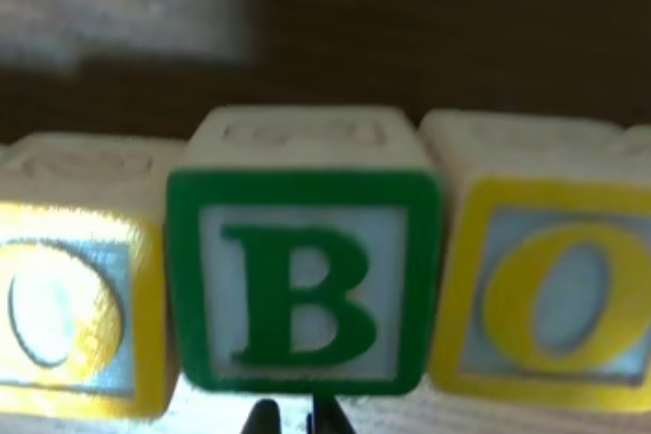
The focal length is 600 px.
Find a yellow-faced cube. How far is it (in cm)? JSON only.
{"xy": [39, 238], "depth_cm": 6.9}
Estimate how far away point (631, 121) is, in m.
0.090
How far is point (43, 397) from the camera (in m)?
0.078
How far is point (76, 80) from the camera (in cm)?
9.2
